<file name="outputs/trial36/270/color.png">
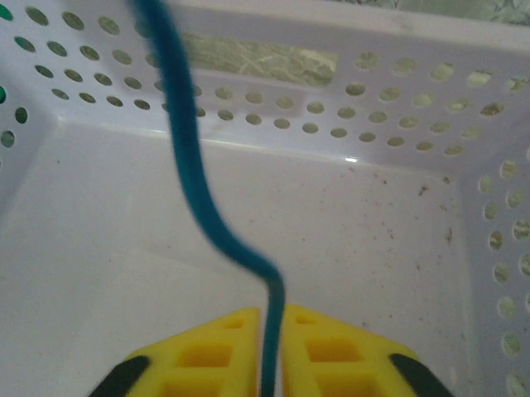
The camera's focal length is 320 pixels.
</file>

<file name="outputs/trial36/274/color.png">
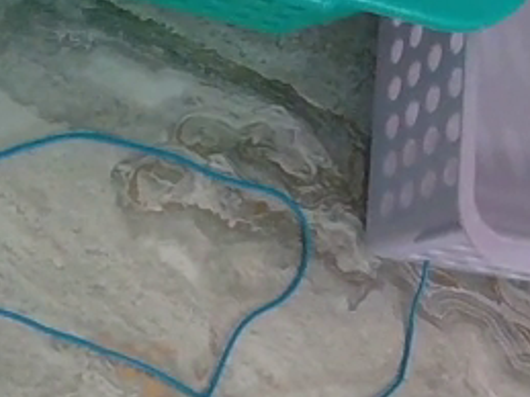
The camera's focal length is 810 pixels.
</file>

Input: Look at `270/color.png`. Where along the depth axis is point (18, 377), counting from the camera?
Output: In camera coordinates, point (18, 377) has a depth of 13.3cm.
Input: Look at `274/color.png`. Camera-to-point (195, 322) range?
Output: The picture puts point (195, 322) at a depth of 28.0cm.
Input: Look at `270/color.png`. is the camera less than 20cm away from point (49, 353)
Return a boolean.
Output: true
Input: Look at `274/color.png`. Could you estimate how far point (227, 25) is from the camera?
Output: Looking through the camera, point (227, 25) is about 30.8cm away.
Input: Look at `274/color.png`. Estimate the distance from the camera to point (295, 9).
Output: The distance between the lens and point (295, 9) is 26.1cm.
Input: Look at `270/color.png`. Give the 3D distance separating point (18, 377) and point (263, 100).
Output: Point (263, 100) lies at a distance from point (18, 377) of about 16.0cm.
